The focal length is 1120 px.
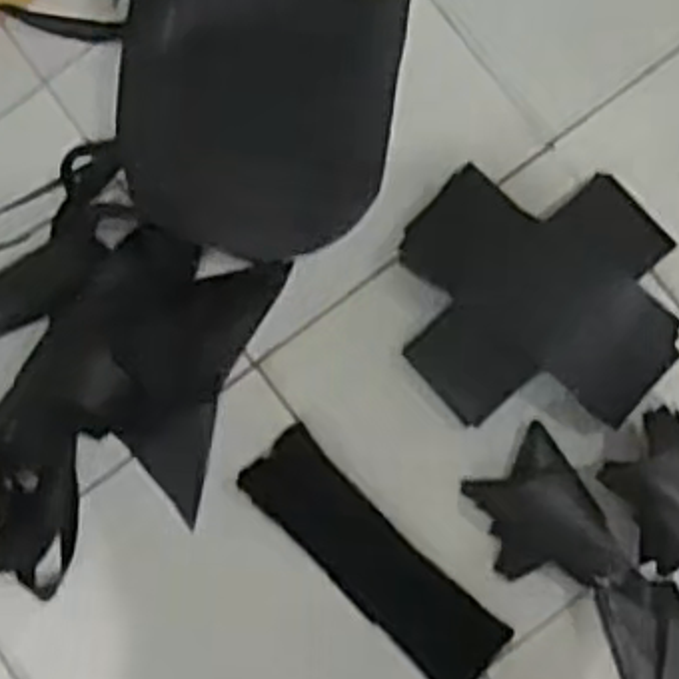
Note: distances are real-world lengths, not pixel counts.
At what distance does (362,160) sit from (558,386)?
12.60 inches

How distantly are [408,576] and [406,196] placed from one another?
15.78 inches

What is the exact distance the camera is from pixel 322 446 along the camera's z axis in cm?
118.8

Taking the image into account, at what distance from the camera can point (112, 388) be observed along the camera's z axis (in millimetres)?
1187

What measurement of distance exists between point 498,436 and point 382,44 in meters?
0.442

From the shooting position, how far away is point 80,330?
46.79 inches

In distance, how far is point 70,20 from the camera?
1221mm

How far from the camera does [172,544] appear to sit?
3.860ft

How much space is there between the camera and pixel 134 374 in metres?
1.193

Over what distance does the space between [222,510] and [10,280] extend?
0.337m

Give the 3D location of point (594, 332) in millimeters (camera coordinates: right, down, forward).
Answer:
(260, -7, 1152)

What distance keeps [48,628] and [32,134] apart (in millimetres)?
526

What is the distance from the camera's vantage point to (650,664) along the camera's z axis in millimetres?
1106

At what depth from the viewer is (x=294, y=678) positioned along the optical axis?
1151 millimetres

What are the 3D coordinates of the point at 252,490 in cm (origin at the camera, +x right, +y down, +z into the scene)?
(-9.2, 16.1, 118.5)

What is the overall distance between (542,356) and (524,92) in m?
0.285

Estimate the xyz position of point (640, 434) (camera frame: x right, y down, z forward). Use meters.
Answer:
(0.304, 0.097, 1.139)

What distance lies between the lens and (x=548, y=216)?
1.183 meters
